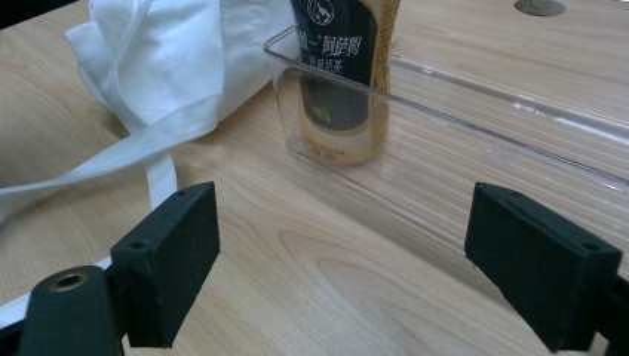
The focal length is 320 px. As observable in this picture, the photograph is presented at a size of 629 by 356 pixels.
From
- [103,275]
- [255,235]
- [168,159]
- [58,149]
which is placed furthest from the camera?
[58,149]

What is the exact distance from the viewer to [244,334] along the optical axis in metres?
0.154

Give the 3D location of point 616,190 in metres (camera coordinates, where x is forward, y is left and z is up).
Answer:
(0.105, -0.099, -0.004)

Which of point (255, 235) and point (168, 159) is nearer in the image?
point (255, 235)

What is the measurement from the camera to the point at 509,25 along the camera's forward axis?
32.9 cm

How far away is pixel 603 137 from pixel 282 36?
0.226 metres

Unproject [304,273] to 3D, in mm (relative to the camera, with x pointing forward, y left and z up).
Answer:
(172, 5, -51)

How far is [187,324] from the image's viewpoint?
0.159 m

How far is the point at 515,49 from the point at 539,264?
0.987 ft

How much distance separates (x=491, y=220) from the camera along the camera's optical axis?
8.8 cm

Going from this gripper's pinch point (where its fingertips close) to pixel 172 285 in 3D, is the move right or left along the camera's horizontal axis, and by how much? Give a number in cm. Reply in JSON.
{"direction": "left", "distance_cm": 4.0}

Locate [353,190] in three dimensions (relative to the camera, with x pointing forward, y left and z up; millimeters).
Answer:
(206, -25, -8)

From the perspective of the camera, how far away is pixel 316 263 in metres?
0.175

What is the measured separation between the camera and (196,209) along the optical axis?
0.084 meters

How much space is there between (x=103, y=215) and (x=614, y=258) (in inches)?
9.57

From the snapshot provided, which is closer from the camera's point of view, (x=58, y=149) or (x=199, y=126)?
(x=199, y=126)

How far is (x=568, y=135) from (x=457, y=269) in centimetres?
14.1

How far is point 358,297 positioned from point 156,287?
0.117m

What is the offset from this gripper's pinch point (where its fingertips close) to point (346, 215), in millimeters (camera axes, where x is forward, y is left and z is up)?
(81, -11, -16)

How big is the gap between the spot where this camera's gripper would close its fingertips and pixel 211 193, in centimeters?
4.3

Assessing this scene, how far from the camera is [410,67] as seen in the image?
293mm

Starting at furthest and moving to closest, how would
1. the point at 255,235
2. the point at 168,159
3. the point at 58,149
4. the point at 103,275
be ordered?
1. the point at 58,149
2. the point at 168,159
3. the point at 255,235
4. the point at 103,275

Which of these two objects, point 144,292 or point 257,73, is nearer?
point 144,292

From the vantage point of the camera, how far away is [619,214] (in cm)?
11.2

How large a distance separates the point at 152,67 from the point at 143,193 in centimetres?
13.8

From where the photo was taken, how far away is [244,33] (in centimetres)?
21.9

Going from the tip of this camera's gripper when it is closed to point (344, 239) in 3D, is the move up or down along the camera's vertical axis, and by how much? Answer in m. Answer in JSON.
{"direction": "down", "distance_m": 0.029}
